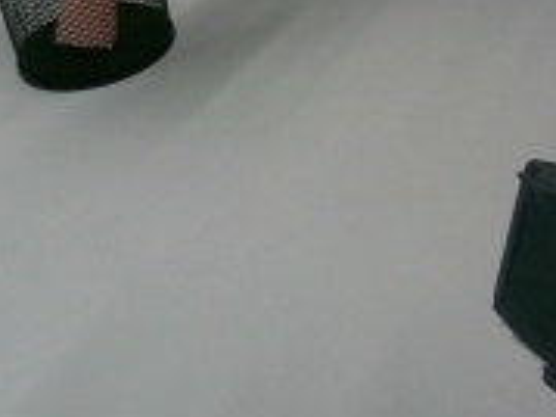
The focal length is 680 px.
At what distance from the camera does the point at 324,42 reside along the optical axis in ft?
1.060

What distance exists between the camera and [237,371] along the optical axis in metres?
0.184

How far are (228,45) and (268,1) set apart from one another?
0.049m

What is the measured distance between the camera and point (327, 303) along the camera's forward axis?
20.1 centimetres

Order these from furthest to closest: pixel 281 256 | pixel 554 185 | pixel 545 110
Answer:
pixel 545 110 → pixel 281 256 → pixel 554 185

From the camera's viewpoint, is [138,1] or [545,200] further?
[138,1]

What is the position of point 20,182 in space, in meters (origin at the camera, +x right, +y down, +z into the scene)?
(-0.104, -0.011, 0.260)

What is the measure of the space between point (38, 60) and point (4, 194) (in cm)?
8.4

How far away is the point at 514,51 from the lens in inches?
11.82

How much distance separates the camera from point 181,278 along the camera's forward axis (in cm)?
21.3

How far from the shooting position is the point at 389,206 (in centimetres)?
23.2

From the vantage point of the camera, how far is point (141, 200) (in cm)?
24.5

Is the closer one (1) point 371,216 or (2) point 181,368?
(2) point 181,368

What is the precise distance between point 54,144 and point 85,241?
0.068m

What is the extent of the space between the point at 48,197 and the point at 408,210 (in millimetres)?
132

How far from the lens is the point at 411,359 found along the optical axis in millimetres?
185

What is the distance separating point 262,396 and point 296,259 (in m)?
0.051

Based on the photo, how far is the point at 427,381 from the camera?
0.589ft

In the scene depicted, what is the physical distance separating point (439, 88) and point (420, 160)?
4.7 centimetres

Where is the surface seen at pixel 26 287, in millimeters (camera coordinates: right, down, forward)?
(-84, 27, 215)

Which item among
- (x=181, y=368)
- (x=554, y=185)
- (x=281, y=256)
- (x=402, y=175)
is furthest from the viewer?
(x=402, y=175)

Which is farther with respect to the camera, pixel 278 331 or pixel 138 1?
pixel 138 1

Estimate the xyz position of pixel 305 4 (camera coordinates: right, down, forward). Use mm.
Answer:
(13, -104, 355)
